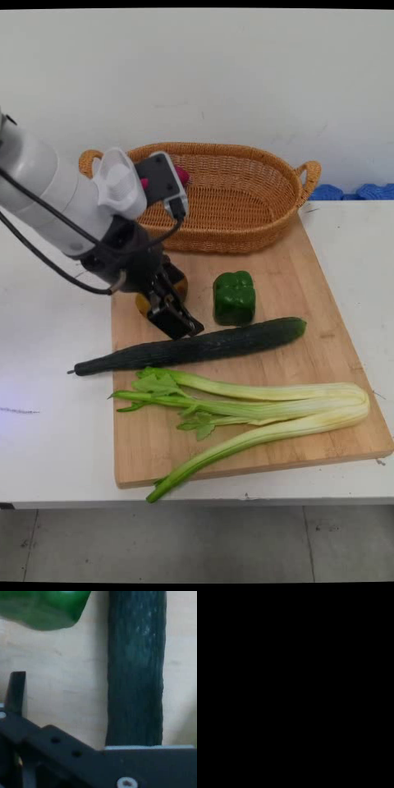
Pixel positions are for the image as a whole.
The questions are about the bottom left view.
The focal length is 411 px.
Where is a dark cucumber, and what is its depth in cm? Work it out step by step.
Location: (135, 604)
Edges: (108, 608), (165, 608)
Size in the image = 165 - 108 = 57 px
True size ≈ 3.6 cm
Distance from the camera = focal length * true size / size in the image = 411 * 3.6 / 57 = 26.0 cm
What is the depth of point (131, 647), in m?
0.259
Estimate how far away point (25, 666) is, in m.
0.294
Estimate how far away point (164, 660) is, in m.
0.291
